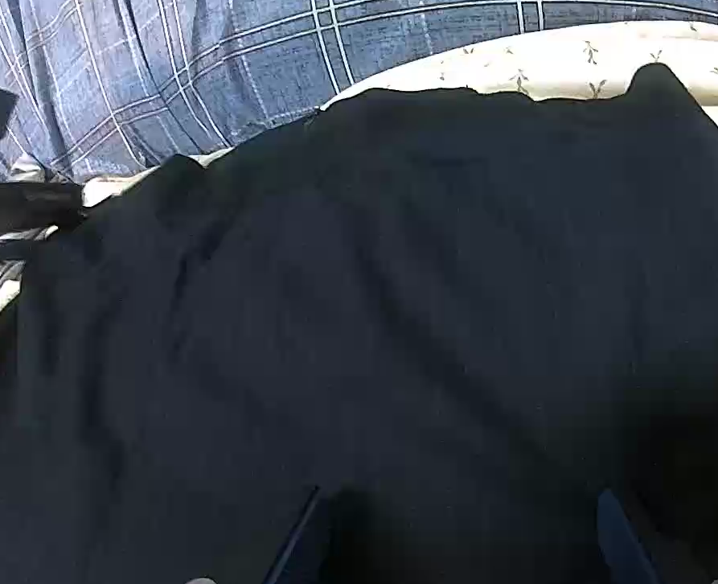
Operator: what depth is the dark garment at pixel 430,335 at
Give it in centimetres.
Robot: 16.0 cm
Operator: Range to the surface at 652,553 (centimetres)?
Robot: 7.5 cm
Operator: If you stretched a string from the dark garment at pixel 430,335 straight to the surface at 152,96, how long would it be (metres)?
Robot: 0.431 m
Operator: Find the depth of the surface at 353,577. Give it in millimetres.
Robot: 123 mm
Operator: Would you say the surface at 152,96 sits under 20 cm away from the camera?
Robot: no
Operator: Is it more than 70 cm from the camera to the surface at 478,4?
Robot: no
